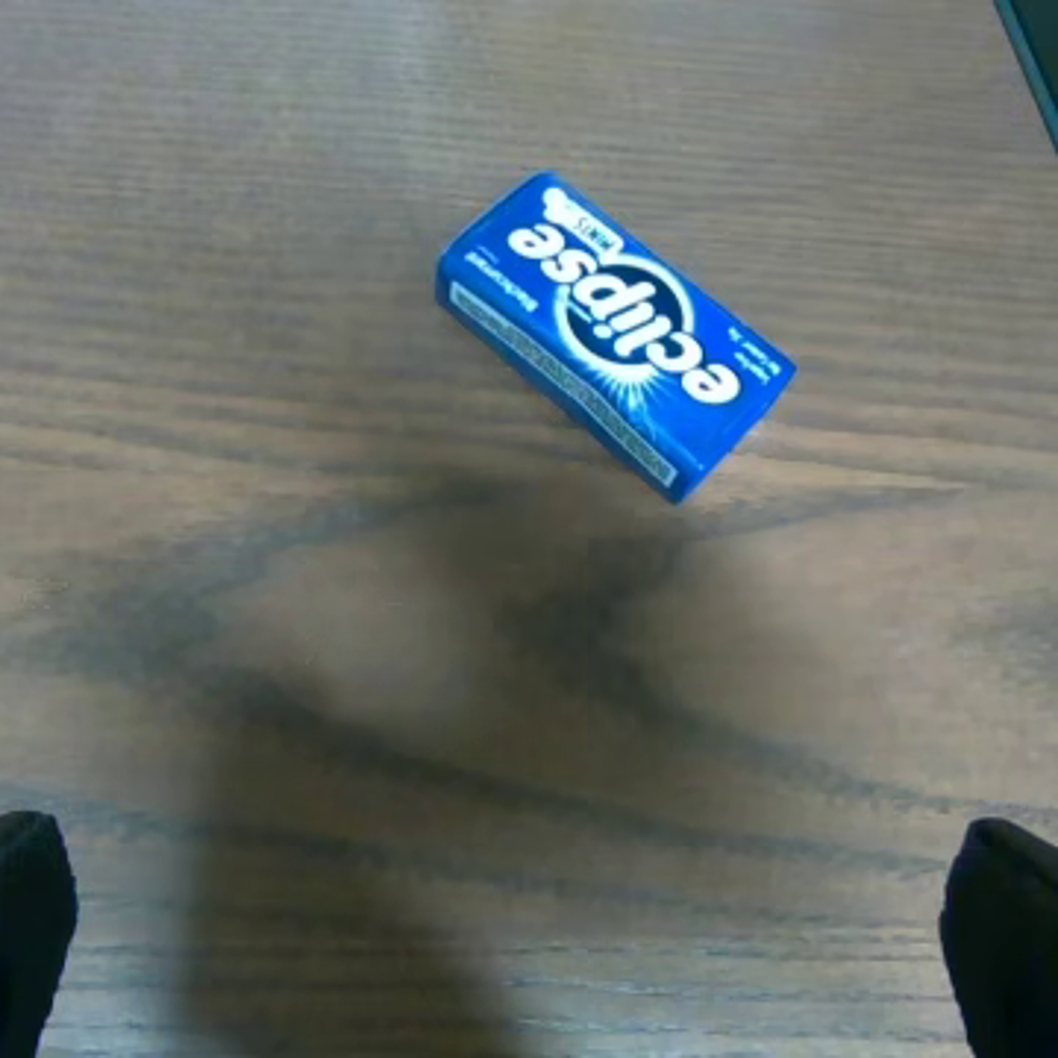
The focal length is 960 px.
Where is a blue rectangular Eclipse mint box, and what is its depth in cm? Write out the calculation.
Position in the image: (595, 318)
Edges: (478, 220), (738, 437)
Apparent size = √((738 - 478)² + (437 - 220)²) = 339 px
True size ≈ 7.6 cm
Depth = focal length × true size / apparent size = 960 × 7.6 / 339 = 21.5 cm
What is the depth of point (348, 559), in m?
0.210
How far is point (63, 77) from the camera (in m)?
0.252
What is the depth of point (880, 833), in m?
0.197
